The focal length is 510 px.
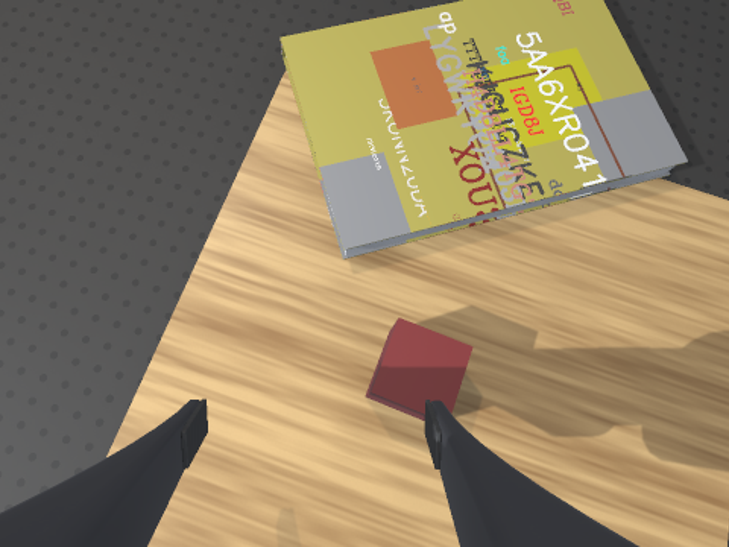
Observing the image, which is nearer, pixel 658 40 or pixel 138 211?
pixel 138 211

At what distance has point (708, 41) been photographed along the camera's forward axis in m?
0.310

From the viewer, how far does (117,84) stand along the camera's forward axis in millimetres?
273

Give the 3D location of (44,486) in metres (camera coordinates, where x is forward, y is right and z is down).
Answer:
(0.213, -0.138, 0.092)

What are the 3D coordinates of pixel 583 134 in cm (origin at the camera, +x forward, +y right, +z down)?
(26.6, 11.3, -7.2)

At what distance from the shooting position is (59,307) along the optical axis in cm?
23.6

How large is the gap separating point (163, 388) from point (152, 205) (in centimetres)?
9.2

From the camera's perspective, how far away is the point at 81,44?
279 mm

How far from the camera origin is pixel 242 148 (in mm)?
267

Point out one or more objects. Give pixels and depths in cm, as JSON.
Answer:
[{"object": "cube", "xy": [418, 369], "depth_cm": 20.6}, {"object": "book", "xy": [471, 116], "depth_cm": 26.4}]

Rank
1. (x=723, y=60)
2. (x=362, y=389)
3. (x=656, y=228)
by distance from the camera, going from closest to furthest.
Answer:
(x=362, y=389)
(x=656, y=228)
(x=723, y=60)

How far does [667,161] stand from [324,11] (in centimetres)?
20.6

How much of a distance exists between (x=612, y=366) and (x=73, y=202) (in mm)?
278

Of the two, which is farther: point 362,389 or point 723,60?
point 723,60

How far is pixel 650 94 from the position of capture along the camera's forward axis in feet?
0.906

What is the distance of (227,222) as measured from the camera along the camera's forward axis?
25.3 centimetres

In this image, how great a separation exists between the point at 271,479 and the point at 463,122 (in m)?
0.196

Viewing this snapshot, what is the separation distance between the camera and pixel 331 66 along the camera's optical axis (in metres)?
0.267
